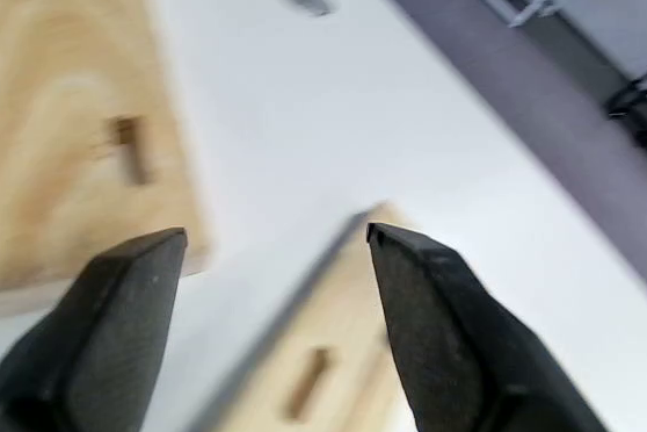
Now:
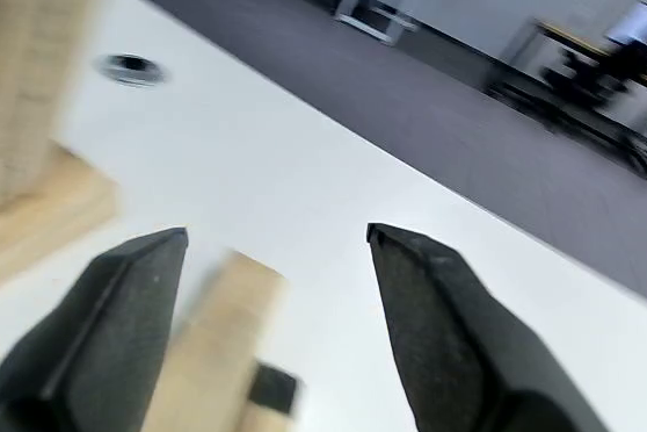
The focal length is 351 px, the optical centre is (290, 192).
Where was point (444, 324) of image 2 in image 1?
on the gripper
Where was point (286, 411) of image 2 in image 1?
hidden
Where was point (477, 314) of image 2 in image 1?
on the gripper
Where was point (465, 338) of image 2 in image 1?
on the gripper
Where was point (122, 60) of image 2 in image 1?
out of view
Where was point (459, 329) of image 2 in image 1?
on the gripper
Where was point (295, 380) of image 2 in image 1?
hidden
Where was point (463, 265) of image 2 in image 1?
on the gripper
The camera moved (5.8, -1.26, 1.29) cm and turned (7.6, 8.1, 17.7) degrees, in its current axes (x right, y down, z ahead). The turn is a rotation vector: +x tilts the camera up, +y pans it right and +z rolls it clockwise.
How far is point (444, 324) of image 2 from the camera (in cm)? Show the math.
Match in image 1: it moves with the camera, so can't triangulate
Depth by eye ~ 6.2 cm
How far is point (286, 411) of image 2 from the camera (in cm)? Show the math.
Match in image 1: hidden, so can't triangulate
Depth by eye ~ 13.5 cm
